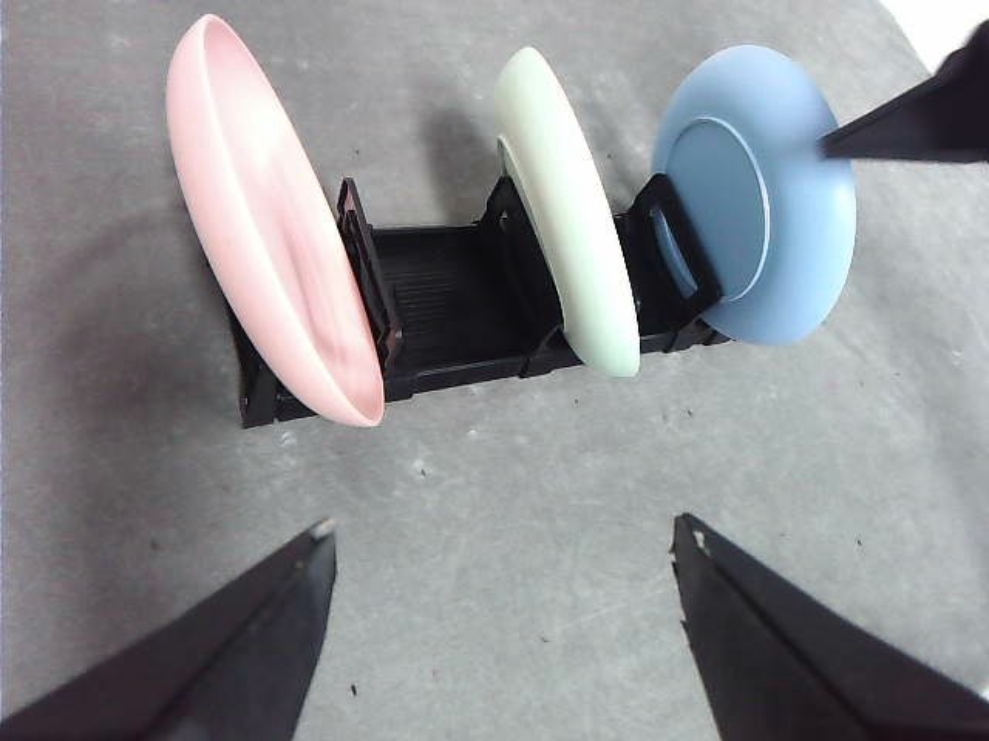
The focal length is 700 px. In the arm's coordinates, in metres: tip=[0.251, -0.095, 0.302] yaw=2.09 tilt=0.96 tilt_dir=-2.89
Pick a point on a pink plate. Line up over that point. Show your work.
Pink plate: pixel (317, 301)
Where the gripper would land: (307, 716)
Offset right in the picture: about -0.032 m
Offset up in the picture: about 0.198 m
Picture right, in the arm's axes = (cos(yaw), sin(yaw)) = (cos(2.09), sin(2.09)) = (-0.496, 0.868)
Picture up, in the arm's axes = (-sin(yaw), cos(yaw)) = (-0.868, -0.496)
Move = offset right * picture right + offset up * picture up = -0.032 * (-0.496, 0.868) + 0.198 * (-0.868, -0.496) = (-0.156, -0.126) m
Target = tip + move = (0.251, -0.095) + (-0.156, -0.126) = (0.095, -0.221) m
Distance to move = sqrt((-0.156)^2 + (-0.126)^2) = 0.201 m
Lined up before the move (within 0.02 m)? 0.201 >= 0.02, so no
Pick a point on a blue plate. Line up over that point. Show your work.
Blue plate: pixel (770, 207)
Where the gripper would land: (307, 716)
Offset right in the picture: about 0.206 m
Offset up in the picture: about 0.258 m
Picture right, in the arm's axes = (cos(yaw), sin(yaw)) = (cos(2.09), sin(2.09)) = (-0.496, 0.868)
Picture up, in the arm's axes = (-sin(yaw), cos(yaw)) = (-0.868, -0.496)
Move = offset right * picture right + offset up * picture up = 0.206 * (-0.496, 0.868) + 0.258 * (-0.868, -0.496) = (-0.326, 0.051) m
Target = tip + move = (0.251, -0.095) + (-0.326, 0.051) = (-0.075, -0.044) m
Distance to move = sqrt((-0.326)^2 + 0.051^2) = 0.330 m
Lined up before the move (within 0.02 m)? 0.330 >= 0.02, so no
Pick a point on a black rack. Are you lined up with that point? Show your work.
Black rack: pixel (461, 301)
Where the gripper would land: (307, 716)
Offset right in the picture: about 0.064 m
Offset up in the picture: about 0.258 m
Picture right, in the arm's axes = (cos(yaw), sin(yaw)) = (cos(2.09), sin(2.09)) = (-0.496, 0.868)
Picture up, in the arm's axes = (-sin(yaw), cos(yaw)) = (-0.868, -0.496)
Move = offset right * picture right + offset up * picture up = 0.064 * (-0.496, 0.868) + 0.258 * (-0.868, -0.496) = (-0.256, -0.072) m
Target = tip + move = (0.251, -0.095) + (-0.256, -0.072) = (-0.005, -0.167) m
Distance to move = sqrt((-0.256)^2 + (-0.072)^2) = 0.266 m
Lined up (within 0.02 m)? 0.266 >= 0.02, so no
